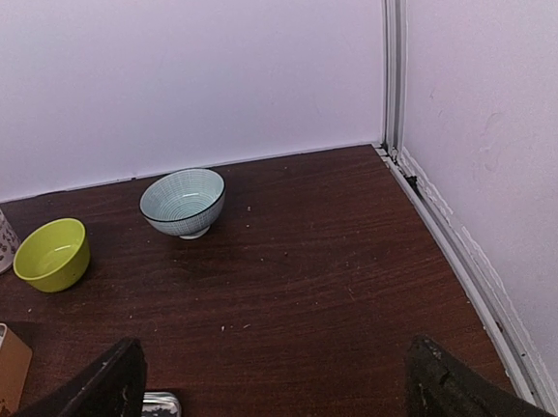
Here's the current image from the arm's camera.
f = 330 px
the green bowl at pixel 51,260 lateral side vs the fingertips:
Left
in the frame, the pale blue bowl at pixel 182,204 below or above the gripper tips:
Above
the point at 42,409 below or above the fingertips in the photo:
Below
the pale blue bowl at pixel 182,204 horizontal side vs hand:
Left
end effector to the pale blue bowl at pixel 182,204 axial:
32.6 cm
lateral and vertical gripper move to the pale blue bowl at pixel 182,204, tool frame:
12.0 cm left, then 11.4 cm down
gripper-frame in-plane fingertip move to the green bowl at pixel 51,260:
30.6 cm left, then 16.6 cm down
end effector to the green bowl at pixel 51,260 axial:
24.5 cm
